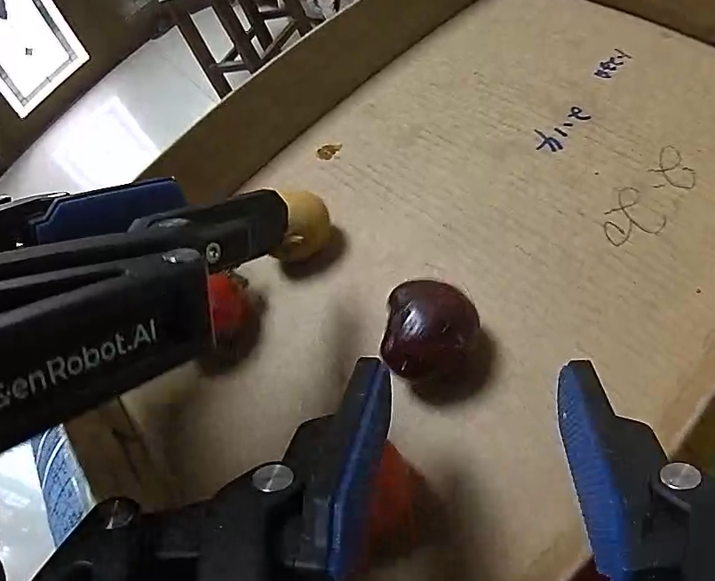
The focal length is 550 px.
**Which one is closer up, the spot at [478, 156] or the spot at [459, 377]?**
spot at [459, 377]

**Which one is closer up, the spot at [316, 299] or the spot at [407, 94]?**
spot at [316, 299]

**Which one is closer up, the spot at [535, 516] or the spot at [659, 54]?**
spot at [535, 516]

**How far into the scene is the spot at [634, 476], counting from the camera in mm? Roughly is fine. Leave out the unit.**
74

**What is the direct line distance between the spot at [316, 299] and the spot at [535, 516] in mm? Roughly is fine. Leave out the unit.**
103

